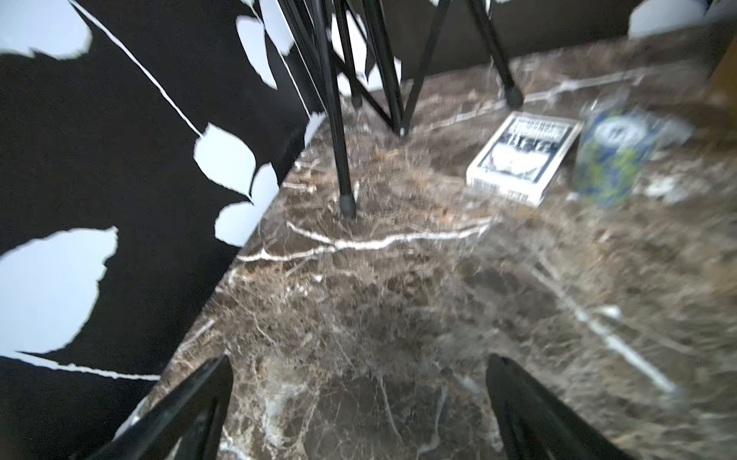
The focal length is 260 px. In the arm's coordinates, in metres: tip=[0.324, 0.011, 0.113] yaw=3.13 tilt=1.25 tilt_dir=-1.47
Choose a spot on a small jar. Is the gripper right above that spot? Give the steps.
Small jar: pixel (610, 159)
Spot straight below the gripper: (409, 419)
Gap right in the image ≈ 0.168 m
Gap up in the image ≈ 0.127 m
Image right, in the arm's axes = (cos(yaw), sin(yaw)) = (cos(3.13), sin(3.13)) = (-1.000, 0.012)
Image up, in the arm's axes = (-sin(yaw), cos(yaw)) = (-0.012, -1.000)
Move = gap right * image right + gap up * image up = 0.168 * (-1.000, 0.012) + 0.127 * (-0.012, -1.000) = (-0.170, -0.125) m
Goal = tip + move = (0.324, 0.011) + (-0.170, -0.125) = (0.154, -0.114) m
Length of the move = sqrt((-0.170)^2 + (-0.125)^2) = 0.211 m
Lined up (within 0.02 m)? 0.211 >= 0.02, so no
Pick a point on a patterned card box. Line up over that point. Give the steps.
Patterned card box: pixel (523, 156)
Spot straight below the gripper: (409, 419)
Gap right in the image ≈ 0.133 m
Gap up in the image ≈ 0.179 m
Image right, in the arm's axes = (cos(yaw), sin(yaw)) = (cos(3.13), sin(3.13)) = (-1.000, 0.012)
Image up, in the arm's axes = (-sin(yaw), cos(yaw)) = (-0.012, -1.000)
Move = gap right * image right + gap up * image up = 0.133 * (-1.000, 0.012) + 0.179 * (-0.012, -1.000) = (-0.135, -0.177) m
Goal = tip + move = (0.324, 0.011) + (-0.135, -0.177) = (0.189, -0.166) m
Length of the move = sqrt((-0.135)^2 + (-0.177)^2) = 0.223 m
Already lined up (within 0.02 m)? 0.223 >= 0.02, so no
